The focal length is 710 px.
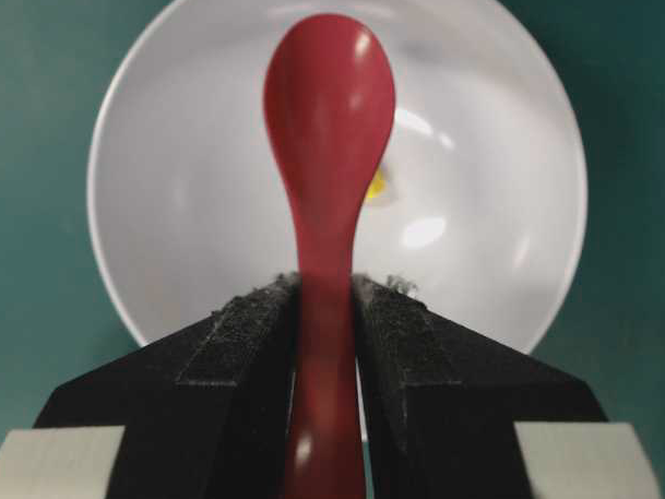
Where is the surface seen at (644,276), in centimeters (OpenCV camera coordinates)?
(12.3, 1.1, 27.8)

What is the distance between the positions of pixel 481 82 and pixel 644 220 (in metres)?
0.092

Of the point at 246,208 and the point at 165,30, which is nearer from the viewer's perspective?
the point at 165,30

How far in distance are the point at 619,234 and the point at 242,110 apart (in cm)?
15.2

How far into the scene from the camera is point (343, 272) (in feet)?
0.549

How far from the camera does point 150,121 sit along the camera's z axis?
9.14 inches

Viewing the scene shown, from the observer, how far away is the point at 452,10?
216 millimetres

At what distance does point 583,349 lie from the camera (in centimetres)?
28.5

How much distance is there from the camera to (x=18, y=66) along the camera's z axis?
283 millimetres

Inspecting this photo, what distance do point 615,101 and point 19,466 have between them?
0.827ft

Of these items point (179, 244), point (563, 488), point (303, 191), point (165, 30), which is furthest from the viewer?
point (179, 244)

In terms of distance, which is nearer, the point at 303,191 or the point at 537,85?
the point at 303,191

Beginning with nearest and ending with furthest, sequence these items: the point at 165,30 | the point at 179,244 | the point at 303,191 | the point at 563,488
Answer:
1. the point at 563,488
2. the point at 303,191
3. the point at 165,30
4. the point at 179,244

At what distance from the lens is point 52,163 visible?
0.946 feet

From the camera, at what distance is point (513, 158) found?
0.788 ft

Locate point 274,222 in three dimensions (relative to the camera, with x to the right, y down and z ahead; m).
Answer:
(-0.022, -0.010, 0.272)

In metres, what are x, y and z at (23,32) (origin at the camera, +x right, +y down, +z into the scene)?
(-0.122, -0.086, 0.281)

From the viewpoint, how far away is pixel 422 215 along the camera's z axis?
267 millimetres

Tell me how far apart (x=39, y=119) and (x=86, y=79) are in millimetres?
26

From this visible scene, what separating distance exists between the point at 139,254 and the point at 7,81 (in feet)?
0.348

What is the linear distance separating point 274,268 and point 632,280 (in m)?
0.141

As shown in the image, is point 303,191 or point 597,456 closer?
point 597,456

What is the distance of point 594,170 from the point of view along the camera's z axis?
273 millimetres
